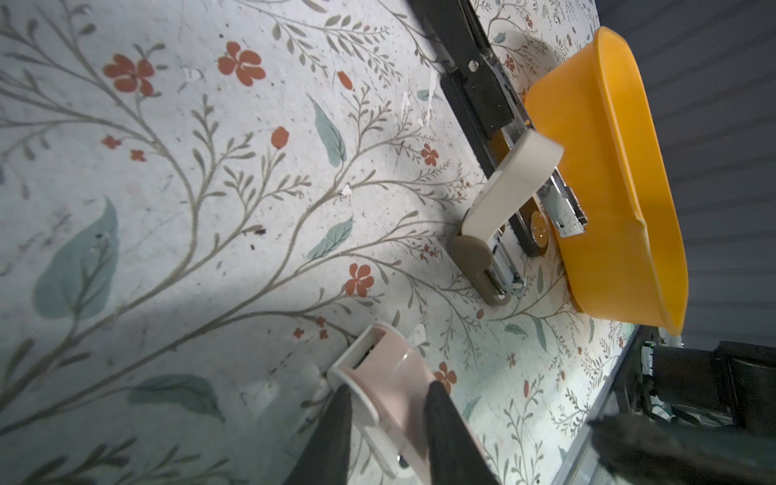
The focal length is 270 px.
From the wrist camera's view, on which side of the gripper, right or left, could another object sit while sharing the beige stapler seen at 510,185's side?
A: left
B: right
=> B: right
If the beige stapler seen at 510,185 were moved across to the opposite side of the gripper, which way would it go in the image, left or right?
A: left
B: right
=> A: left
Reading the photo as a north-up map, which of the beige stapler seen at 510,185 or the small pink stapler seen at 386,378 would you reach first when walking in from its southern edge?
A: the small pink stapler
B: the beige stapler
=> A: the small pink stapler
